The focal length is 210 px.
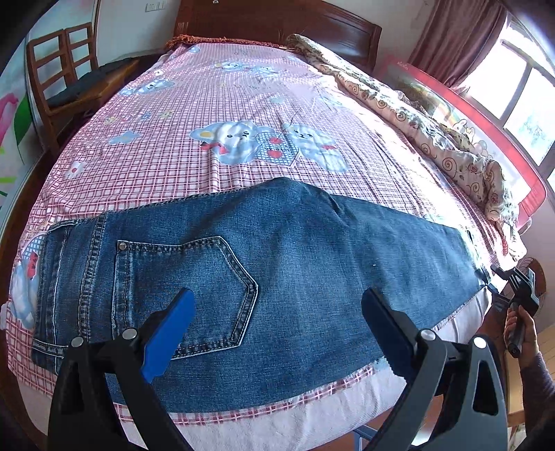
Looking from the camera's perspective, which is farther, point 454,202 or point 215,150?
point 454,202

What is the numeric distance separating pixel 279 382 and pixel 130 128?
0.463m

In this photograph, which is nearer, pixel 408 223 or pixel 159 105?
pixel 408 223

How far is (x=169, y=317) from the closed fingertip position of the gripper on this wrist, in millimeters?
69

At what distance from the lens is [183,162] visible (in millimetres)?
284

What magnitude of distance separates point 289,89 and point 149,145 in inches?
21.38

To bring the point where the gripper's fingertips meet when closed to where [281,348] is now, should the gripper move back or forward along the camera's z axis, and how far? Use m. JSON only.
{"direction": "forward", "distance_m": 0.035}

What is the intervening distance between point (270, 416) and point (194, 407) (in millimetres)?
68

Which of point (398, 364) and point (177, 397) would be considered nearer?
point (398, 364)

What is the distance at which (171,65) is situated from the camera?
620 mm

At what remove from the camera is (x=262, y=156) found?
33.3 centimetres

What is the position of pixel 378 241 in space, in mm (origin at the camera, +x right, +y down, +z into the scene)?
(139, 12, 269)

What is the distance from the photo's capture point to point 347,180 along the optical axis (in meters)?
0.360

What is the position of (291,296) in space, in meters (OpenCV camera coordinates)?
(0.014, 0.060, 0.197)

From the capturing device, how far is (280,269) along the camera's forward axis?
208 mm

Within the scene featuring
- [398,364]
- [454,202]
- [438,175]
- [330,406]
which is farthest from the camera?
[438,175]

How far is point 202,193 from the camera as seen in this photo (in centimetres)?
25.3

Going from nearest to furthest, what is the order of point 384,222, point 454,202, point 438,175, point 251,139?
point 384,222 < point 251,139 < point 454,202 < point 438,175

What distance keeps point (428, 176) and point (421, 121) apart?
336 millimetres

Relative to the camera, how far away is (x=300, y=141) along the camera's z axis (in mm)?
396

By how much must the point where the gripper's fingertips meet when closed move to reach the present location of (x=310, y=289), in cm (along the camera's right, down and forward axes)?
(3.4, 2.2, 7.8)

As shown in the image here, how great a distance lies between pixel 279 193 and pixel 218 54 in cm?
106.3

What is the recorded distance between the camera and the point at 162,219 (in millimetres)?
200

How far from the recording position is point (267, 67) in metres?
0.753

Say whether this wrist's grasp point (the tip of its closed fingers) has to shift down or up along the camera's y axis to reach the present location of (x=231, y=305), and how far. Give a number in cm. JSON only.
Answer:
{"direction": "down", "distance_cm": 2.8}

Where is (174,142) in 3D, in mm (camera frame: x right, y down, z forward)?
(-170, -152, 305)

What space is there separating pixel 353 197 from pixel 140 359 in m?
0.344
